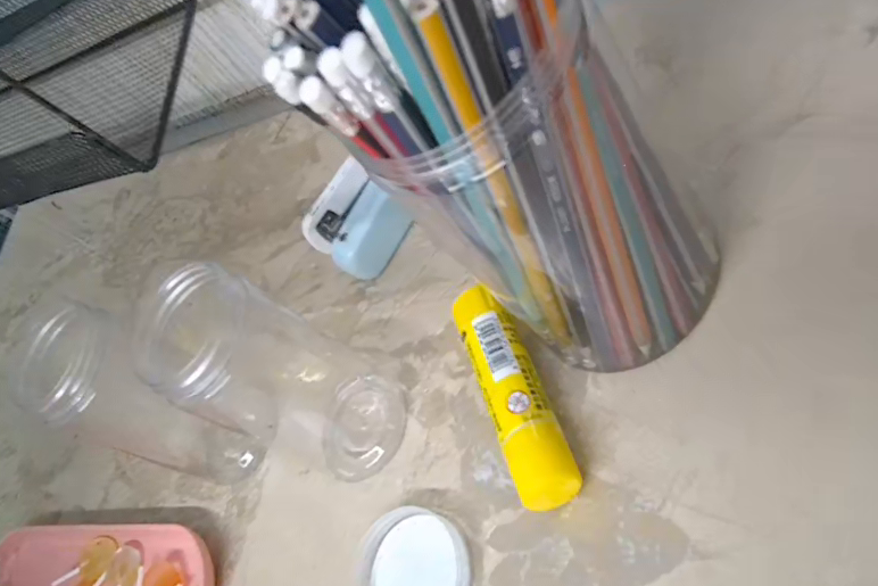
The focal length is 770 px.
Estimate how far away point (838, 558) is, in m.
0.25
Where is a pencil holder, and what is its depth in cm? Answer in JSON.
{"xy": [552, 200], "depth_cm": 24.0}
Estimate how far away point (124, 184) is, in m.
0.64
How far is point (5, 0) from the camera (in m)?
0.54
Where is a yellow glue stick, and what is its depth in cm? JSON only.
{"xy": [536, 452], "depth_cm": 30.5}
